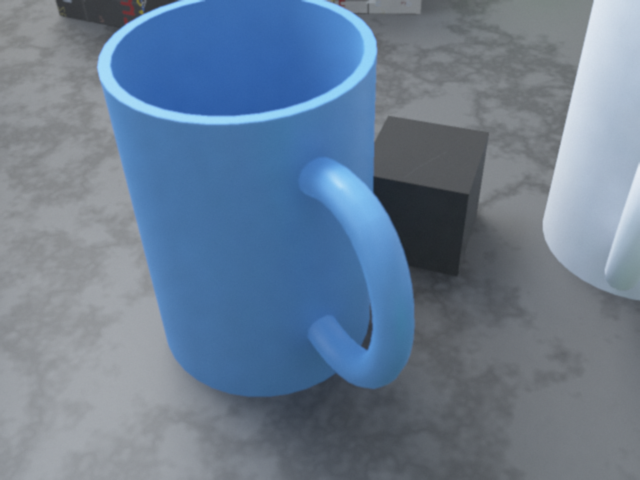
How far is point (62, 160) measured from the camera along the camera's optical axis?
32.3 cm

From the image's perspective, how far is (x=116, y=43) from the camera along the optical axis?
0.621 feet

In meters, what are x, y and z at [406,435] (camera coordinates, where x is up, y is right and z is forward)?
(-0.057, 0.025, 0.214)

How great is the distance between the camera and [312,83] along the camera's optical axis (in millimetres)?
222

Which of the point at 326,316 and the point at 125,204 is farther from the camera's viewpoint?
the point at 125,204

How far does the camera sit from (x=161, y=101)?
216 mm

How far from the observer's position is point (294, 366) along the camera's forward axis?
0.716 feet

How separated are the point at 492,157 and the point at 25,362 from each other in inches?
7.98

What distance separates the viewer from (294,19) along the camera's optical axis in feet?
0.693

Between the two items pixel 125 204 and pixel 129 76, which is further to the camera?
pixel 125 204

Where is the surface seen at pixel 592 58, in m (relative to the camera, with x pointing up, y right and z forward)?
(0.056, 0.083, 0.223)

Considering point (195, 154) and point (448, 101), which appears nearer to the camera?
point (195, 154)

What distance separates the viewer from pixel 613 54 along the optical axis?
212 mm

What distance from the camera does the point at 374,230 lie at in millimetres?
159

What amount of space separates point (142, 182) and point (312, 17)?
0.228 feet

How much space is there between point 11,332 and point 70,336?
0.021 meters

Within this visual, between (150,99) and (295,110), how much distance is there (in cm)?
6.6
